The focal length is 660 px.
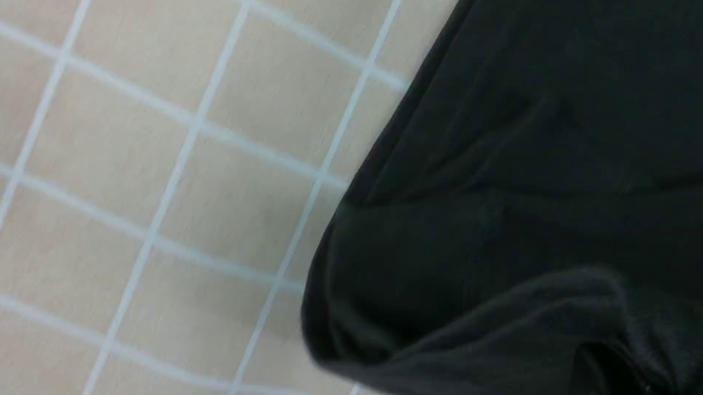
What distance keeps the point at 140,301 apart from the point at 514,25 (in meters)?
0.166

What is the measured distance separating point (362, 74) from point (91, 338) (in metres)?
0.132

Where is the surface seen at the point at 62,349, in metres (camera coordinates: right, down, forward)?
(-0.100, 0.053, 0.234)

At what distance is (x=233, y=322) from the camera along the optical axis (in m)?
0.242

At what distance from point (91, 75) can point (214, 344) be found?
10.1 cm

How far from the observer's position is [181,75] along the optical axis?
22.4cm

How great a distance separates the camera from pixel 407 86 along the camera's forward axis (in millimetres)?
237

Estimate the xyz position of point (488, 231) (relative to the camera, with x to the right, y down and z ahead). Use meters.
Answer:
(0.050, 0.013, 0.239)

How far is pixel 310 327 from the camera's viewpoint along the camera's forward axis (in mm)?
245

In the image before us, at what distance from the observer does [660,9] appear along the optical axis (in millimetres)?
239

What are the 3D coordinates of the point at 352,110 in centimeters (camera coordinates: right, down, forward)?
(0.0, -3.1, 23.5)

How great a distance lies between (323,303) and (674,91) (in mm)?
151

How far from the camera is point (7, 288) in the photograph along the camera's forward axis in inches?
8.92

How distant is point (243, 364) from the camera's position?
24.6 cm

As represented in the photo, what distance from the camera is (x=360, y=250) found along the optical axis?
0.241 meters

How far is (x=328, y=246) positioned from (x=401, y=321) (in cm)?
3.8

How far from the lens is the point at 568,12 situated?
0.243 metres

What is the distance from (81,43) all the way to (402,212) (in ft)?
0.394
